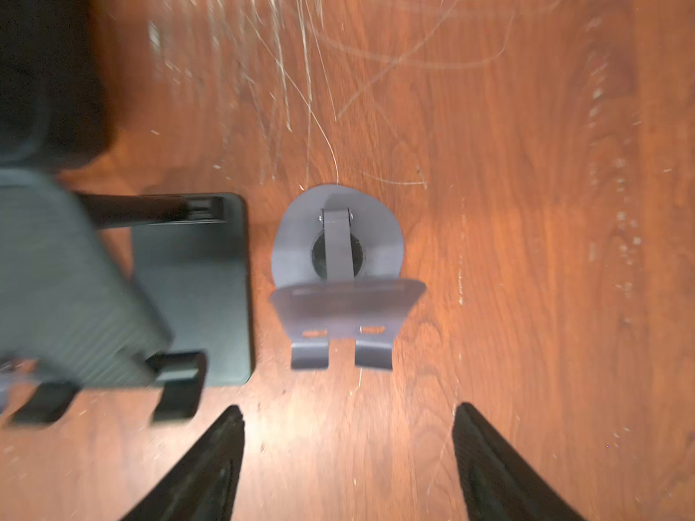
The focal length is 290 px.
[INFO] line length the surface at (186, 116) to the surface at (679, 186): 32.6 centimeters
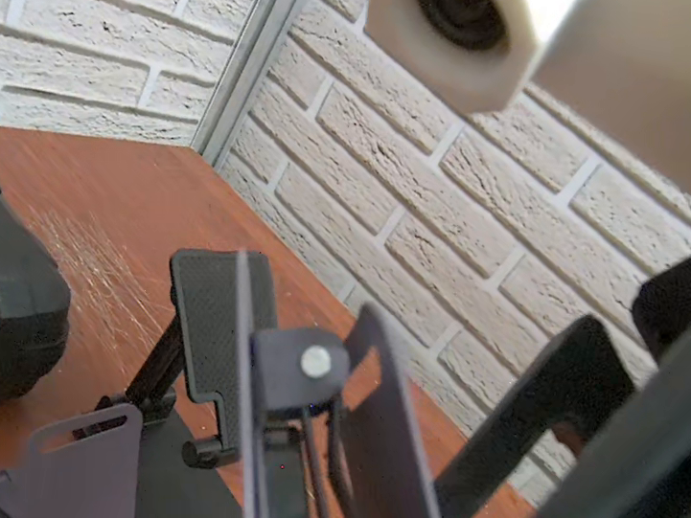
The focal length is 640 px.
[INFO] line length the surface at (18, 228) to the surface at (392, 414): 28.7 centimeters
